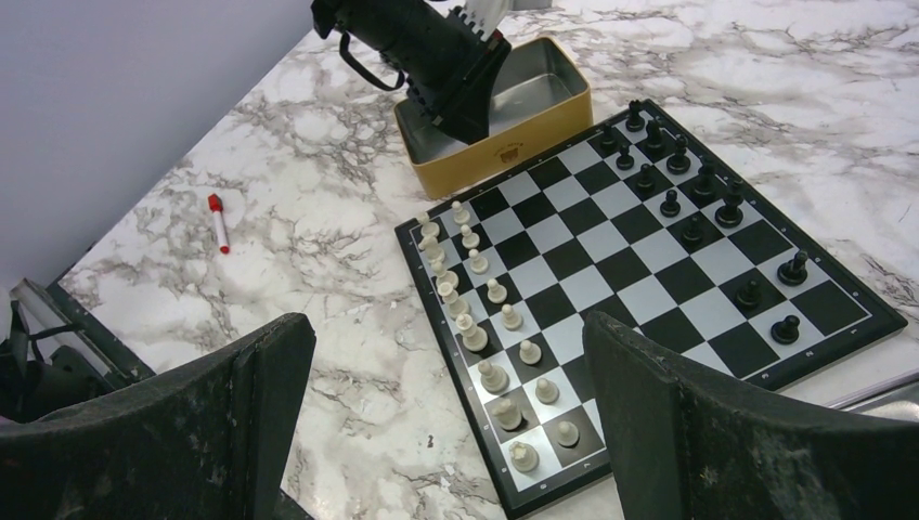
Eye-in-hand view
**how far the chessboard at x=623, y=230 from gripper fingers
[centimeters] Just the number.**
28.1

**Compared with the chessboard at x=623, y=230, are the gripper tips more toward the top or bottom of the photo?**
bottom

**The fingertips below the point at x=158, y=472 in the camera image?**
no

